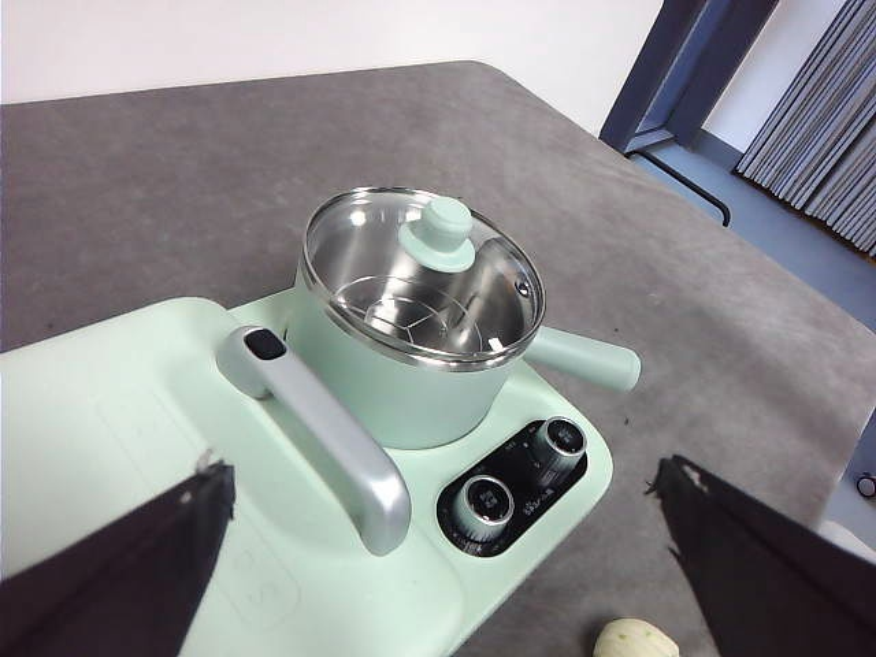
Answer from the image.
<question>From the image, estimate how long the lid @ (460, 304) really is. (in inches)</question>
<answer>6.0 inches.</answer>
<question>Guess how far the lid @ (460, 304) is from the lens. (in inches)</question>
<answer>15.2 inches.</answer>
